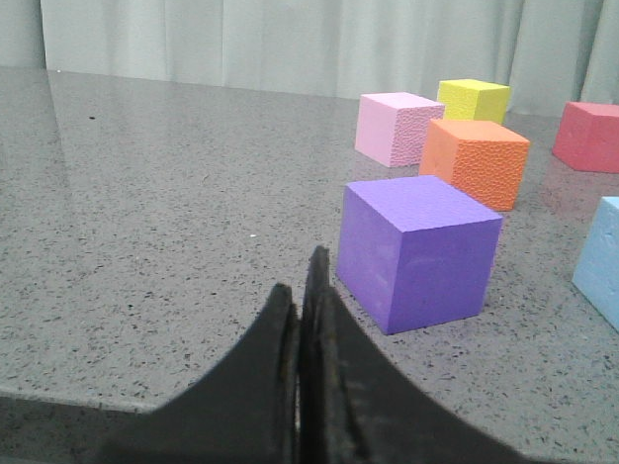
1. How far does the camera sit from the purple cube seen at (x=417, y=250) in m? Number only.
0.230
2. dist the purple cube seen at (x=417, y=250) to the spot at (x=240, y=366) in m? Number only.
0.162
3. What's the z-distance of the spot at (x=51, y=77) from the camera in m? Number only.
0.739
4. What is the depth separation between the spot at (x=387, y=318) and the spot at (x=547, y=108), the farther of the two in m? Number only.
0.501
5. What's the additional depth of the spot at (x=435, y=342) compared with the spot at (x=240, y=366) in m? Number only.
0.164
